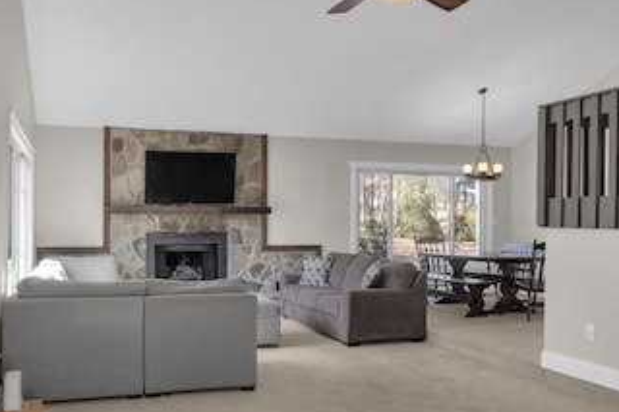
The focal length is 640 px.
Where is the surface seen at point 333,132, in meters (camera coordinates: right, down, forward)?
(0.33, -1.04, 9.18)

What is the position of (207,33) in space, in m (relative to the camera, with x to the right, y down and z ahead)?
(-1.04, -1.74, 6.52)

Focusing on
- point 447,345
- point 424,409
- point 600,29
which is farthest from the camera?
point 600,29

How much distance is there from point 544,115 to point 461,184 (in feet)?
18.9

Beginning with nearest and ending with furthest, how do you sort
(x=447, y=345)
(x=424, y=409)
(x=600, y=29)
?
(x=424, y=409)
(x=447, y=345)
(x=600, y=29)

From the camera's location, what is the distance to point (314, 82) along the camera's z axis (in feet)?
25.5

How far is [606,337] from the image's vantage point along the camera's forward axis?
4.65 meters

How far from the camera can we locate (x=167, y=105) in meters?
7.83

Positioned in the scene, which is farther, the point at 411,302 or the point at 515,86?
the point at 515,86

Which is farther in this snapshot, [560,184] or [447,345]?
[447,345]

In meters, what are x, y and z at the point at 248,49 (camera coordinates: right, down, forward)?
(-0.67, -1.67, 6.90)

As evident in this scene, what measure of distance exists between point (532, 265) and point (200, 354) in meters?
5.23

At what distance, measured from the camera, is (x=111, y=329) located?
13.3ft

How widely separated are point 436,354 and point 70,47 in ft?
15.4

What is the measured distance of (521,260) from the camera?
25.3 feet

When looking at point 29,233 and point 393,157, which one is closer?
point 29,233

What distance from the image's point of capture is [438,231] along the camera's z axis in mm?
10302

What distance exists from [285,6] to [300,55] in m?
0.94

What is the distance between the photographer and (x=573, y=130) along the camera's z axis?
455 centimetres

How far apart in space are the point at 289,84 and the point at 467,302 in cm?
388

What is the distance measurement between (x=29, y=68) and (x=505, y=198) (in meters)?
7.46

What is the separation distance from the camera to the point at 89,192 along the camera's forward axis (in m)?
8.09

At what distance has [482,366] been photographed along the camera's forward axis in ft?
17.3
